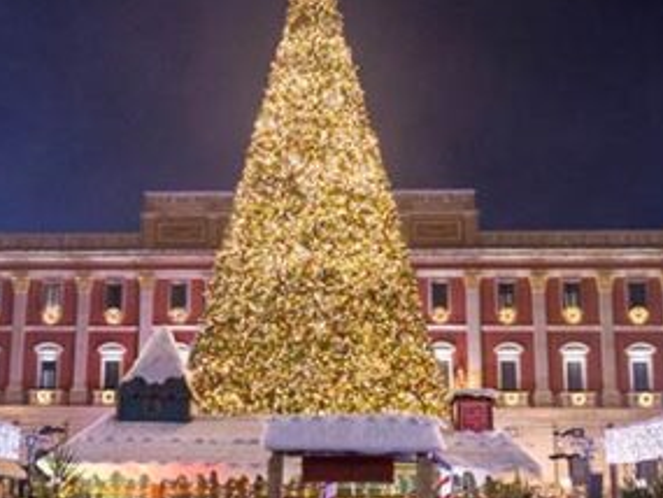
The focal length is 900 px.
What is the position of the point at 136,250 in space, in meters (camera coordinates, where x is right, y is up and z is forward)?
(-10.16, -0.01, 46.23)

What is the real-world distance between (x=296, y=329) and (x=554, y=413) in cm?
3325

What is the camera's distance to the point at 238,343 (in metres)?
15.7

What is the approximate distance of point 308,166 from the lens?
16.5 m

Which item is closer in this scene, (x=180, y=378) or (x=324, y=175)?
(x=180, y=378)

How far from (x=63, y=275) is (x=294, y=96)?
106 ft

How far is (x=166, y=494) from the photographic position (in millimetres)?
13338

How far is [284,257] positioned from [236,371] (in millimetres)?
2176

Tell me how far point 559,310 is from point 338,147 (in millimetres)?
33926

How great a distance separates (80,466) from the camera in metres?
13.2

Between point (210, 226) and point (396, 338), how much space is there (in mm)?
32441

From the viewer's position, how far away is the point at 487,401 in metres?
15.0

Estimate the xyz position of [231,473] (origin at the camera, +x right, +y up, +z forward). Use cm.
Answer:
(-175, -397, 1564)

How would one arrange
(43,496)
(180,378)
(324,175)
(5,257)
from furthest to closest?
1. (5,257)
2. (324,175)
3. (180,378)
4. (43,496)

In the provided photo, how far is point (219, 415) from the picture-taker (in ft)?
48.6

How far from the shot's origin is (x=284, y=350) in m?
15.5

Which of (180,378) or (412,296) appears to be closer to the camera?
(180,378)

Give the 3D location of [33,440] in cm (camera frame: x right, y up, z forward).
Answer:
(-594, -384, 1716)

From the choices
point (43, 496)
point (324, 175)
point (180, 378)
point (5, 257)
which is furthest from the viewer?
point (5, 257)

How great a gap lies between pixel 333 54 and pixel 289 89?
104 centimetres

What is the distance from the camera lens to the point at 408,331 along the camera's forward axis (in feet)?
53.7

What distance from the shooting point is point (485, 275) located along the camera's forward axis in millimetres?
48343

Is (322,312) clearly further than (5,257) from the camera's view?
No
